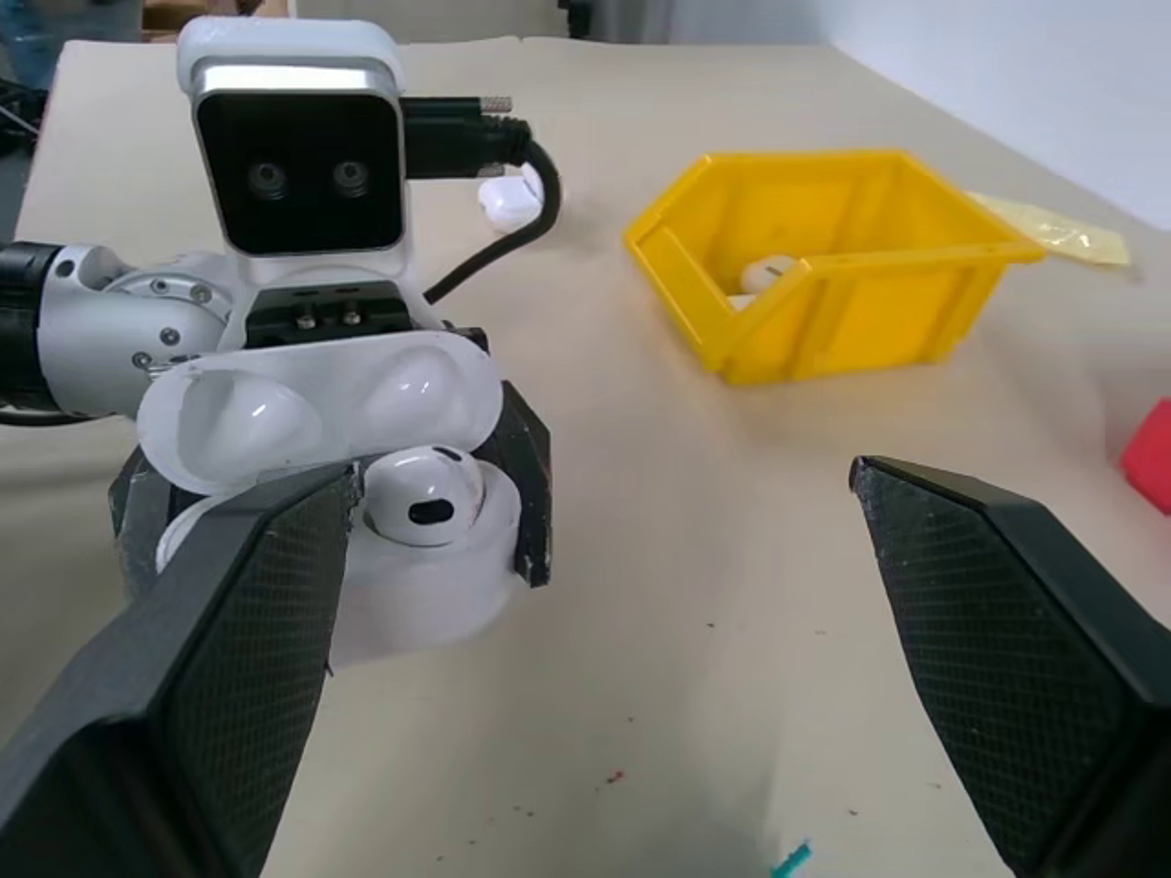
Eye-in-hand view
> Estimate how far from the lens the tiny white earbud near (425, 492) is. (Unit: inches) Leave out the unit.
4.4
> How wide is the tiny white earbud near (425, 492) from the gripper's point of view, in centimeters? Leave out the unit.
1.8
